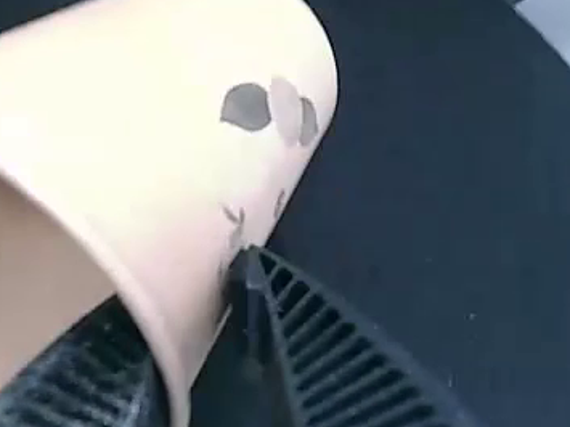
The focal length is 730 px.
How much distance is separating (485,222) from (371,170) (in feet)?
0.15

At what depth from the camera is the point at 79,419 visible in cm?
9.7

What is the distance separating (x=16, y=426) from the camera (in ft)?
0.31

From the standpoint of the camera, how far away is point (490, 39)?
0.26m

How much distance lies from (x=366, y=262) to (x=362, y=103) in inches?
1.95

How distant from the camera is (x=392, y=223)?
0.712 feet

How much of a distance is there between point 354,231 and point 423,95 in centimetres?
5.8

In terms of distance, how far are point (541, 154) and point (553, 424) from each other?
91 millimetres

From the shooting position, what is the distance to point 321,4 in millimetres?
223

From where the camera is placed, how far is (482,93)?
0.25m

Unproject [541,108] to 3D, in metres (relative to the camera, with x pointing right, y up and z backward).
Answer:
(0.094, 0.039, -0.268)

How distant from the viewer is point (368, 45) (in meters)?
0.23

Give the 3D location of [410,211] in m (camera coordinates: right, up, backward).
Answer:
(0.038, 0.001, -0.222)

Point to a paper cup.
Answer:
(77, 206)

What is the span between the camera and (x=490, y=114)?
9.92 inches
